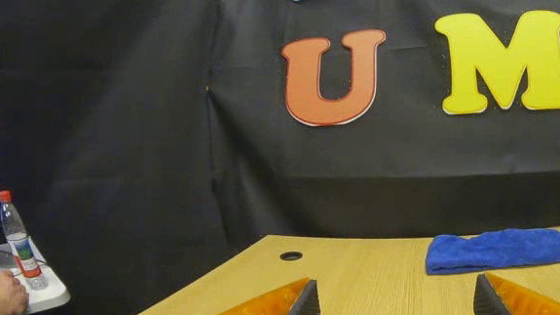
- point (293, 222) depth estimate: 0.882 metres
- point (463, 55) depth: 0.622 metres
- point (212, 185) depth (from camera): 0.969 metres
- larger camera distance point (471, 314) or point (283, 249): point (283, 249)
